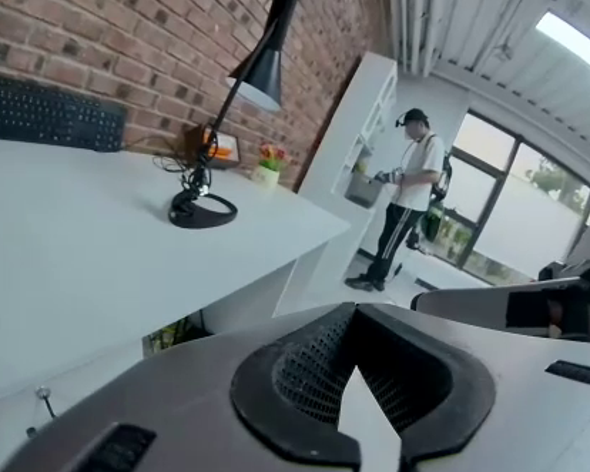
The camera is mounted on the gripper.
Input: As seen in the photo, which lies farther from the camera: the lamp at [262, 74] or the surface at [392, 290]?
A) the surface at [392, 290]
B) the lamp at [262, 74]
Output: A
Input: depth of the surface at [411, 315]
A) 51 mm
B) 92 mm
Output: B
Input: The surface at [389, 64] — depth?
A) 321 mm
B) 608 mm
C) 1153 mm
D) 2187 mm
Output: C
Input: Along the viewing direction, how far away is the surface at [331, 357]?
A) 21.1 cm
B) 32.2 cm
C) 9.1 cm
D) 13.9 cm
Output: C
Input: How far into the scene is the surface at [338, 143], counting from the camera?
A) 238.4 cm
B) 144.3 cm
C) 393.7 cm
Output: B
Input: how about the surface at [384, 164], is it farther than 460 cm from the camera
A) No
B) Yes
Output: A
